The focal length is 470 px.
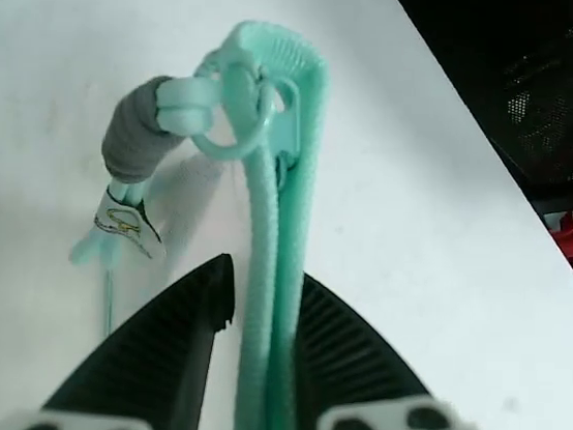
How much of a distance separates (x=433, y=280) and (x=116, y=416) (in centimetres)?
37.4

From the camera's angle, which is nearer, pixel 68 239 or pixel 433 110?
pixel 68 239

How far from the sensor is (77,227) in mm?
278

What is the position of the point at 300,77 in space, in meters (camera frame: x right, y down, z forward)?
(0.004, -0.037, 0.127)

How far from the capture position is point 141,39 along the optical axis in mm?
338

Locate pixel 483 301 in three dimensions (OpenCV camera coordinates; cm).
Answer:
(18.3, 8.0, 43.5)

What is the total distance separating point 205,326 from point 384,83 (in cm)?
39.5

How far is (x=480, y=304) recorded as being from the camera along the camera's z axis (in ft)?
1.421

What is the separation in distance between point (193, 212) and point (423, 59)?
1.046 feet

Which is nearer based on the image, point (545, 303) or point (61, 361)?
point (61, 361)

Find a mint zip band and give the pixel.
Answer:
(276, 159)

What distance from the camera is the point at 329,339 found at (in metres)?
0.105

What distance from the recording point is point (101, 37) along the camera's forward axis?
32.2cm

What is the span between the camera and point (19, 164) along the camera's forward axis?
0.274m

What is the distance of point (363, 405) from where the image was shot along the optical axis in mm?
84

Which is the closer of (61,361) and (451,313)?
(61,361)

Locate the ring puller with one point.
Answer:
(235, 127)

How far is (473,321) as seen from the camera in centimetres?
42.4

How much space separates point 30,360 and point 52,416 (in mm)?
204
